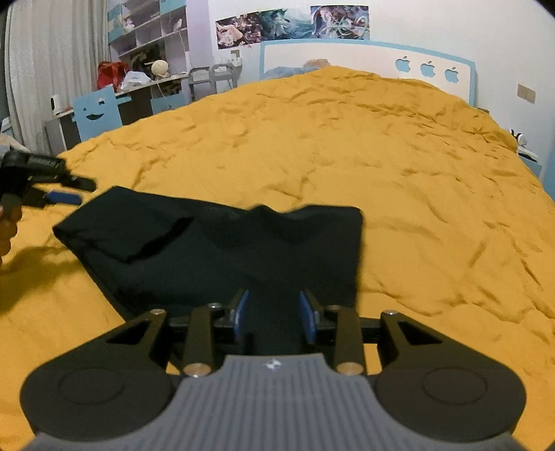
In this picture, how far from the camera is the black pants at (222,250), in cm? Answer: I'd say 28.5 centimeters.
The point at (86,254) — depth, in cm? Answer: Looks like 28.5 centimeters.
How far does the point at (283,193) lie from the point of view of this shot, in cm? Answer: Roughly 41.9 centimeters from the viewpoint.
How much distance separates the camera from the yellow bed at (382,173), in cm? Answer: Estimated at 46.6 centimeters.
Which has the larger depth value, the point at (331,88) or the point at (122,99)? Answer: The point at (122,99) is further.
Can you see whether the point at (319,171) or the point at (224,141) is farther from the camera? Answer: Looks like the point at (224,141).
Estimate the camera's range to the point at (435,212). [cm] Answer: Looks like 34.7 centimeters.
